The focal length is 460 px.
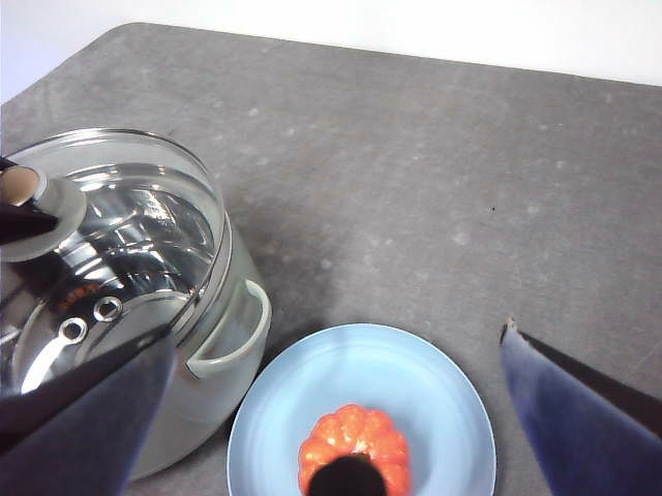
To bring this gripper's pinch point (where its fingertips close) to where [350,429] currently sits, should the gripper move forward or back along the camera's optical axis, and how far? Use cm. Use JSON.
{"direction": "forward", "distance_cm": 19.2}

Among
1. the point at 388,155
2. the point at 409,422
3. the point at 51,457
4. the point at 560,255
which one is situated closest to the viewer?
the point at 51,457

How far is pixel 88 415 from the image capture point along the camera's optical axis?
0.09 m

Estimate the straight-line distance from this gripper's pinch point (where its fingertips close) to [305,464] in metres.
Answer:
0.22

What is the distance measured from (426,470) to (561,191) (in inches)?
13.27

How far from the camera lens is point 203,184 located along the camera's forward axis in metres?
0.38

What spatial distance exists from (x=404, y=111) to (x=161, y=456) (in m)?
0.51

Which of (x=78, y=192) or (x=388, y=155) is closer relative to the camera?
(x=78, y=192)

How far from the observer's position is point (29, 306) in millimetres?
412

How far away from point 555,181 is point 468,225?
0.12m

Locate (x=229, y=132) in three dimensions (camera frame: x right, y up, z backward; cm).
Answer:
(-15.5, 16.1, -65.7)

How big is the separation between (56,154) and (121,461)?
367mm

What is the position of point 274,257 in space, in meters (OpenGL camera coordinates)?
(-0.070, -0.012, -0.504)

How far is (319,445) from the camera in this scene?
12.66 inches

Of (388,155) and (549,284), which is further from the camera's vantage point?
(388,155)

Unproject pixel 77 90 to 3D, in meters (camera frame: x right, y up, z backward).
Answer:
(-0.435, 0.260, -0.776)

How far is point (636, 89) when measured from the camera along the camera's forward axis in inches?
24.45

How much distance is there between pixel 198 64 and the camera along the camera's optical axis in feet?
2.59

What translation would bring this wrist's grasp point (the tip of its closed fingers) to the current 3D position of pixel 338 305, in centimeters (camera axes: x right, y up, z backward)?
(-0.1, -3.2, -32.4)

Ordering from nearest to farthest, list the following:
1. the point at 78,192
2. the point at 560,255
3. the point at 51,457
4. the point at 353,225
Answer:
the point at 51,457
the point at 78,192
the point at 560,255
the point at 353,225

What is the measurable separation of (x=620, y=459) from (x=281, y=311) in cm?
39.1

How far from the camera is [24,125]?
0.72 m

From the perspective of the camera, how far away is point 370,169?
57.7cm

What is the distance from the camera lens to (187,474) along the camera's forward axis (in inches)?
14.78

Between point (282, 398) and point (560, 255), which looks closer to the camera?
point (282, 398)

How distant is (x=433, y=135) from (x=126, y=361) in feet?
1.83

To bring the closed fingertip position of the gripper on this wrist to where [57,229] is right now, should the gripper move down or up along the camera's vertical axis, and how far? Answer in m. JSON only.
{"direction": "up", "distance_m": 0.037}
